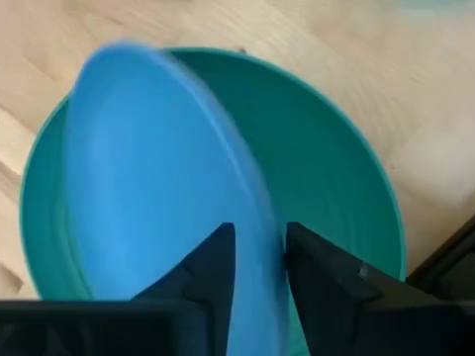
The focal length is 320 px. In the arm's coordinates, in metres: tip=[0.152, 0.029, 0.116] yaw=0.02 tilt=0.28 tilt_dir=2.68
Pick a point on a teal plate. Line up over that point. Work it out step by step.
Teal plate: pixel (335, 188)
Going straight down, the gripper lands at: (259, 234)
Gap right in the picture ≈ 0.032 m
Gap up in the picture ≈ -0.009 m (measured parallel to the ground, though from here the point appears above the landing spot)
Picture right, in the arm's axes = (cos(yaw), sin(yaw)) = (cos(0.02), sin(0.02)) = (1.000, 0.020)
Picture up, in the arm's axes = (-sin(yaw), cos(yaw)) = (-0.020, 1.000)
Move = gap right × picture right + gap up × picture up = 0.032 × (1.000, 0.020) + (-0.009) × (-0.020, 1.000) = (0.032, -0.008) m
New position = tip + move = (0.152, 0.029) + (0.032, -0.008) = (0.184, 0.021) m
Distance to move = √(0.032² + (-0.008)²) = 0.033 m
Lined up to begin with (within 0.02 m)? 0.033 ≥ 0.02, so no
